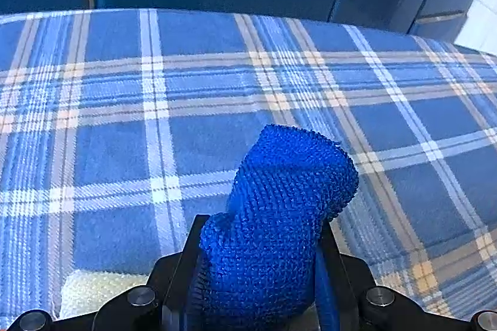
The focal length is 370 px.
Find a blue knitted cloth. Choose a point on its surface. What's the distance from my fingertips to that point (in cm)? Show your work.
Where the fingertips would meet: at (263, 227), depth ≈ 13.1 cm
Blue knitted cloth: at (294, 182), depth ≈ 11.9 cm
Forward = object depth - fingertip depth = 11.9 - 13.1 = -1.2 cm
Right of the fingertips ≈ 1.0 cm
Down from the fingertips ≈ -1.8 cm
Straight-line distance = √(forward² + right² + down²) = √((-1.2)² + 1.0² + (-1.8)²) = 2.4 cm
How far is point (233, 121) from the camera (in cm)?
18.9
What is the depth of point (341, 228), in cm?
15.8
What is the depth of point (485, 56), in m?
0.31
